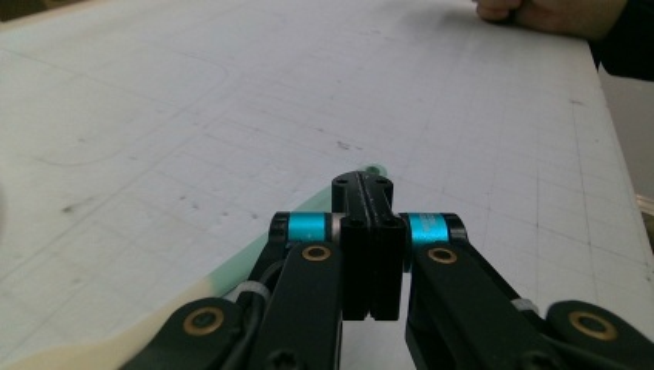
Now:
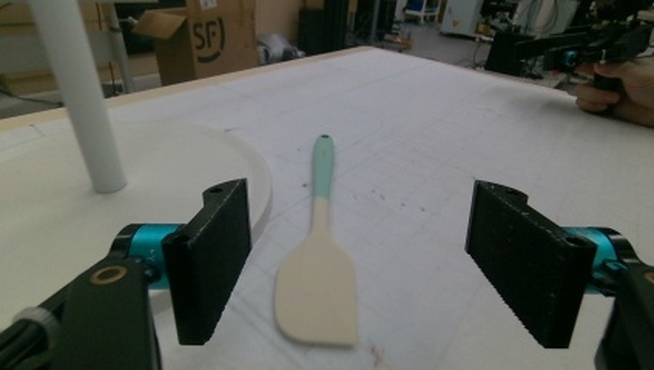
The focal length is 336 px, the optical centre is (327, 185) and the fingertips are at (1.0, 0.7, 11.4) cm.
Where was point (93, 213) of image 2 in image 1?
out of view
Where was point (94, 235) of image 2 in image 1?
out of view
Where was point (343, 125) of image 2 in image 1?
[166, 85]
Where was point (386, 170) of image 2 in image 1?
[213, 154]
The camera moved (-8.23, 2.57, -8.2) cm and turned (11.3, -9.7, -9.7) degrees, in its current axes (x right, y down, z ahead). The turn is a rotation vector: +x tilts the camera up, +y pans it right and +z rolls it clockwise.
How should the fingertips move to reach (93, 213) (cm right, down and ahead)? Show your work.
In image 1: out of view, so can't triangulate
Depth: about 19.6 cm
Right of the camera: about -13.8 cm
Down from the camera: about 1.7 cm
Offset = (right, down, depth) - fingertips = (-13.8, 1.7, 19.6) - (1.0, 0.7, 11.4) = (-14.8, 1.0, 8.2) cm
Is that point where the fingertips would close? no
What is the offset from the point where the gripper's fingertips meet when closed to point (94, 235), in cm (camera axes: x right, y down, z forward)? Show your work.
In image 1: out of view, so can't triangulate
Depth: about 18.2 cm
Right of the camera = (x - centre x) * depth / focal length = (94 - 327) * 18.2 / 336 = -12.6 cm
Down from the camera = (y - centre y) * depth / focal length = (235 - 185) * 18.2 / 336 = 2.7 cm
Offset = (right, down, depth) - fingertips = (-12.6, 2.7, 18.2) - (1.0, 0.7, 11.4) = (-13.6, 2.0, 6.8) cm
Is that point where the fingertips would close? no
